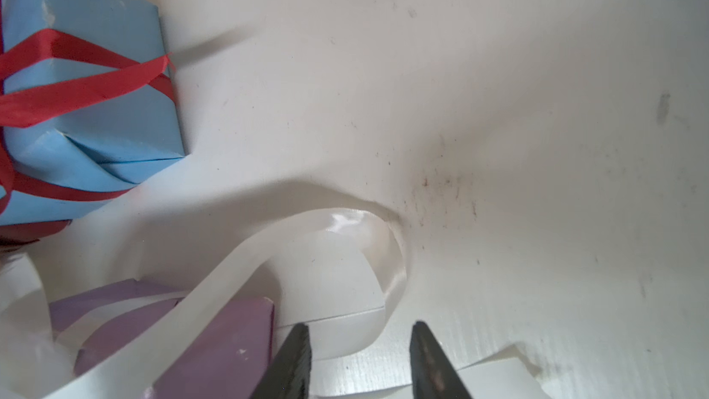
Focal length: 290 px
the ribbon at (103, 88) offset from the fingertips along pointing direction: 11.1 centimetres.
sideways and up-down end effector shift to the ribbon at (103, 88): Left by 15.3 centimetres / up by 5.5 centimetres.
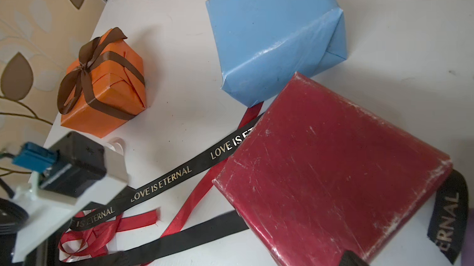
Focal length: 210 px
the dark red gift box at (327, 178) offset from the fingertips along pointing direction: 7.4 centimetres.
